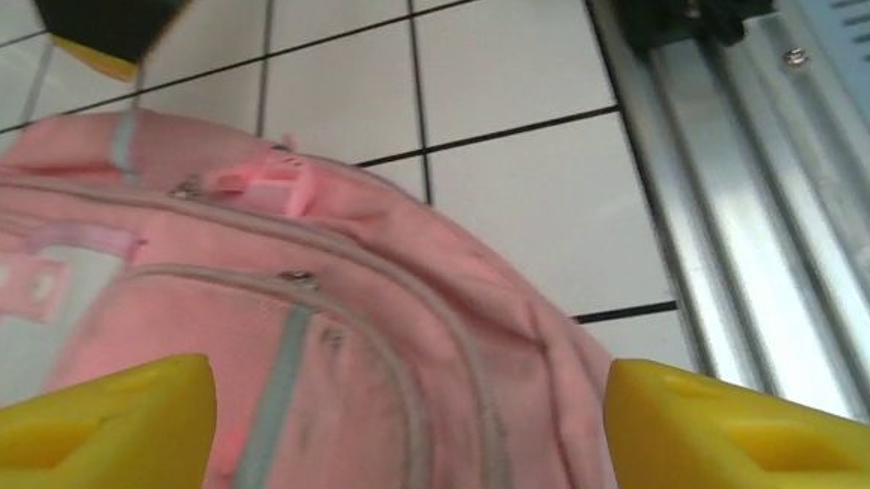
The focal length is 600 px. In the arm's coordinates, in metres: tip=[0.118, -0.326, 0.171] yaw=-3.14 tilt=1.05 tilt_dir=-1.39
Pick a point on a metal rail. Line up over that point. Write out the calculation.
Metal rail: at (765, 213)
Spot straight below the gripper: (527, 475)
Error right in the image ≈ 0.107 m
Error up in the image ≈ 0.097 m
Image right, in the arm's axes = (cos(yaw), sin(yaw)) = (cos(-3.14), sin(-3.14)) = (-1.000, -0.002)
Image up, in the arm's axes = (-sin(yaw), cos(yaw)) = (0.002, -1.000)
Move = error right × image right + error up × image up = 0.107 × (-1.000, -0.002) + 0.097 × (0.002, -1.000) = (-0.107, -0.097) m
Target = tip + move = (0.118, -0.326) + (-0.107, -0.097) = (0.011, -0.423) m
Length of the move = √((-0.107)² + (-0.097)²) = 0.144 m
Lined up before the move (within 0.02 m)? 0.144 ≥ 0.02, so no
